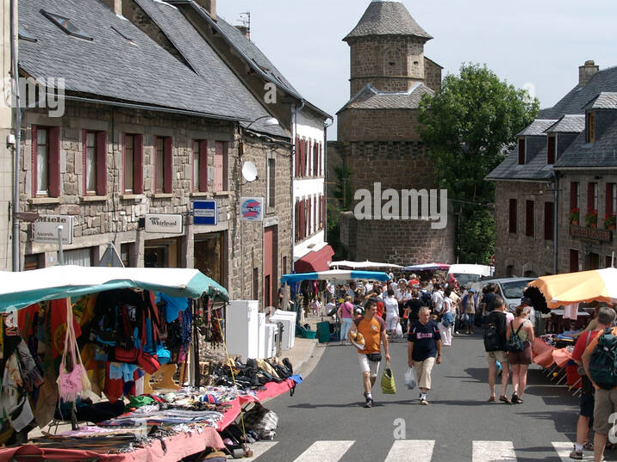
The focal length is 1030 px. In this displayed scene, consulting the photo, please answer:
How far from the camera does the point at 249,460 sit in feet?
38.3

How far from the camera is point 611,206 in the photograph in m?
35.4

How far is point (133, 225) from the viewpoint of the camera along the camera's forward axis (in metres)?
22.8

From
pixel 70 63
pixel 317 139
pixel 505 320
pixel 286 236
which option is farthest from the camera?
pixel 317 139

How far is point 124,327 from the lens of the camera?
1188 cm

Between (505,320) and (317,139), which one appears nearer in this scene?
(505,320)

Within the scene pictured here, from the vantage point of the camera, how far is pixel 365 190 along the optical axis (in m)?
69.9

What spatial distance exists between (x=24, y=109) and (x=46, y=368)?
25.2ft

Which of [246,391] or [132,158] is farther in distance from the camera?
[132,158]

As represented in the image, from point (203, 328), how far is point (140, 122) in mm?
5414

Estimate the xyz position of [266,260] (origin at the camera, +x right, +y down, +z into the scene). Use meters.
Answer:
(-1.46, 1.03, 36.39)

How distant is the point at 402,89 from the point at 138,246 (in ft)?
178

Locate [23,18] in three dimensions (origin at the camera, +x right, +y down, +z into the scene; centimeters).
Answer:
(-562, -422, 2101)

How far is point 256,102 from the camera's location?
36.6 m

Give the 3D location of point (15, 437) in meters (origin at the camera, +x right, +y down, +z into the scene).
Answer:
(-3.14, 2.23, 11.35)

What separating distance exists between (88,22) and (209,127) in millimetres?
4065

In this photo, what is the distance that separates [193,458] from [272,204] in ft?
85.3

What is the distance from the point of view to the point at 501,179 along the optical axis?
4813cm

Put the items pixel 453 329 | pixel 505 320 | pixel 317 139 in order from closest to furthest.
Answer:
1. pixel 505 320
2. pixel 453 329
3. pixel 317 139

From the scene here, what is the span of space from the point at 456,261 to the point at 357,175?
9.06 m

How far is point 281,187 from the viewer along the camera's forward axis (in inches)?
1517

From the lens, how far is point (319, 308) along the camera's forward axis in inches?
1553

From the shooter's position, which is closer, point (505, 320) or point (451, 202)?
point (505, 320)
